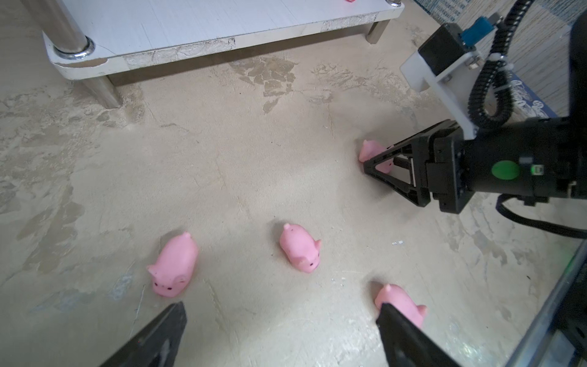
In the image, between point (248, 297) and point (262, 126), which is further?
point (262, 126)

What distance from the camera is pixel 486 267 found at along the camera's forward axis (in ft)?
0.831

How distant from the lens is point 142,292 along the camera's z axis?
7.04 inches

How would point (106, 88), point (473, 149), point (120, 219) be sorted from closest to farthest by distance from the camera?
point (473, 149) < point (120, 219) < point (106, 88)

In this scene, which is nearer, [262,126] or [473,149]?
[473,149]

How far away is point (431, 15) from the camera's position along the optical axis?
0.564 metres

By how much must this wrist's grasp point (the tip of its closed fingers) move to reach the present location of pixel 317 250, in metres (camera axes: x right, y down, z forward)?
(0.035, 0.015, 0.104)

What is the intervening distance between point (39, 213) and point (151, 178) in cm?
9.4

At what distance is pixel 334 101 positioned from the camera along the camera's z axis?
322 millimetres

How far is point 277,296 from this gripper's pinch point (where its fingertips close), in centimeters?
11.7

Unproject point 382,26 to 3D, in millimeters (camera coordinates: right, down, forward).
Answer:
(188, -263, 384)

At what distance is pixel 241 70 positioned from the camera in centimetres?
31.1

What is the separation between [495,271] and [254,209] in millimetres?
306

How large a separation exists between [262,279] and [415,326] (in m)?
0.149

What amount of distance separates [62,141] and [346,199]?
0.322 m

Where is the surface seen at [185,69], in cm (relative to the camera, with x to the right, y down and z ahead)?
(-13.7, -14.3, 29.2)

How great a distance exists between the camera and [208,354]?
17.0cm

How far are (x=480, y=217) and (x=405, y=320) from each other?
1.008 ft

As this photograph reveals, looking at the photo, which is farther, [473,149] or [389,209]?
[389,209]

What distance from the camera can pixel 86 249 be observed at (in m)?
0.183

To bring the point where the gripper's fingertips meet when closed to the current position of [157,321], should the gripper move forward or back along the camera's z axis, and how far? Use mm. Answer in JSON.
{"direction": "back", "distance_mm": 19}

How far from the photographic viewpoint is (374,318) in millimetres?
205

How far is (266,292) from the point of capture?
0.197 metres

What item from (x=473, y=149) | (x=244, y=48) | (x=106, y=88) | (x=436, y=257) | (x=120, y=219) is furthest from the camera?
(x=244, y=48)

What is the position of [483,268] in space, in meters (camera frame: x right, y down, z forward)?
(0.248, 0.105, 0.251)

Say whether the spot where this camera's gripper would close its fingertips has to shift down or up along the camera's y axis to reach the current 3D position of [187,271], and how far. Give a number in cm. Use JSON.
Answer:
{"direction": "down", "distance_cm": 2.4}

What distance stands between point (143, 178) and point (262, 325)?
0.182 meters
